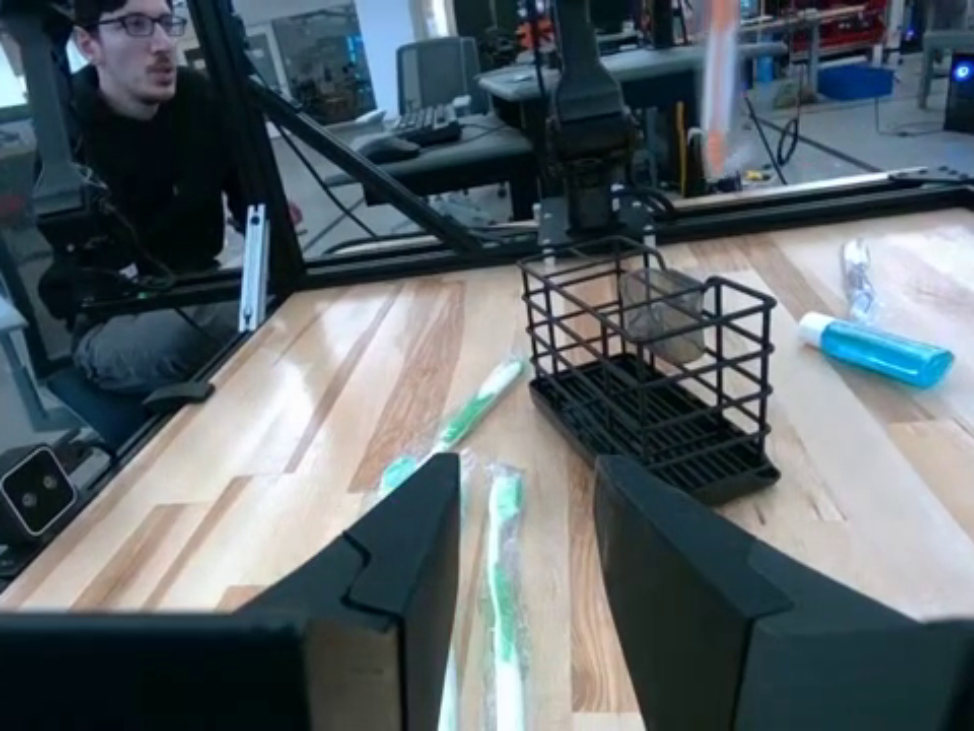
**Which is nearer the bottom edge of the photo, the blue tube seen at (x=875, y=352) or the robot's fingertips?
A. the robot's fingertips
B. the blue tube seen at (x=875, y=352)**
A

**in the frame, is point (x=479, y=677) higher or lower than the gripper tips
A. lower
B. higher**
A

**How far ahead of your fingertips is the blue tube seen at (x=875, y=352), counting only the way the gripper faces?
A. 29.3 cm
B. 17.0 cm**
A

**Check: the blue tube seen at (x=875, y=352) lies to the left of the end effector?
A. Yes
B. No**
B

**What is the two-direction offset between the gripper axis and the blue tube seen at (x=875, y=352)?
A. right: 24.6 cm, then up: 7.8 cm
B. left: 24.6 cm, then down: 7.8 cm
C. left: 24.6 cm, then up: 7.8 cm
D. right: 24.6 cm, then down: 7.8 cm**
D

